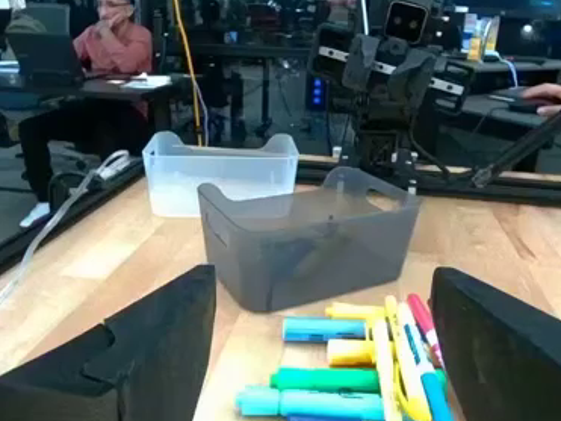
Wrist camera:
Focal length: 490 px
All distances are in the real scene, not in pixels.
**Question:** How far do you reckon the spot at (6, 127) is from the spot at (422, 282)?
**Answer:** 376.5 cm

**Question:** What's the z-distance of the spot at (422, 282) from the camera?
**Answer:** 49.6 cm

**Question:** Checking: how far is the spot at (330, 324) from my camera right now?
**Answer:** 39.3 cm

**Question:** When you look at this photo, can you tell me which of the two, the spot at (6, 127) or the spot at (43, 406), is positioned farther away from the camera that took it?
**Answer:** the spot at (6, 127)

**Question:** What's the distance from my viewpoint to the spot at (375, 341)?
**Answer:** 35.7 cm

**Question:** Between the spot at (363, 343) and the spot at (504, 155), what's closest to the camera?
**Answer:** the spot at (363, 343)

